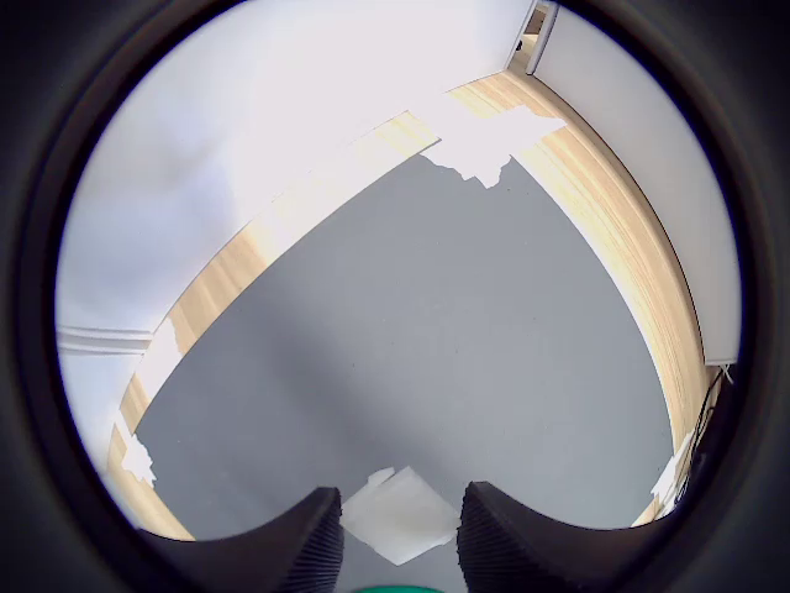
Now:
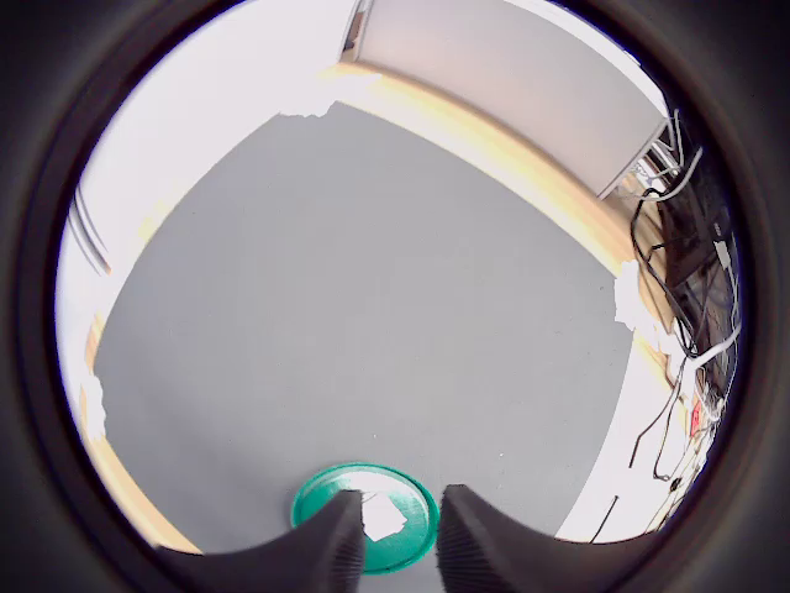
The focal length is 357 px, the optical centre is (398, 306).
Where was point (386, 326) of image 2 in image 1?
hidden
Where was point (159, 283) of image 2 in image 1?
[226, 413]
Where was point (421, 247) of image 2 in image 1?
[553, 455]
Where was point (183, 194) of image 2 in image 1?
[251, 277]
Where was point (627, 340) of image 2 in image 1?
[647, 503]
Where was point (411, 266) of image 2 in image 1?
[534, 474]
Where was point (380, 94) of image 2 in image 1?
[570, 162]
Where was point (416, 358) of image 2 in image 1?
hidden
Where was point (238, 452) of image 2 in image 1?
hidden
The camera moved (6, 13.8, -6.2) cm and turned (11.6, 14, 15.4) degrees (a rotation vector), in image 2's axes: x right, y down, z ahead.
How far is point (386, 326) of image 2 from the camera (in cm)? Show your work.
Same point in image 1: hidden, so can't triangulate
Depth by eye ≈ 20.7 cm
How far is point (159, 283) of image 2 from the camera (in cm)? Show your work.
Same point in image 1: (226, 413)
Lens distortion: too large to triangulate
Depth by eye ≈ 18.6 cm
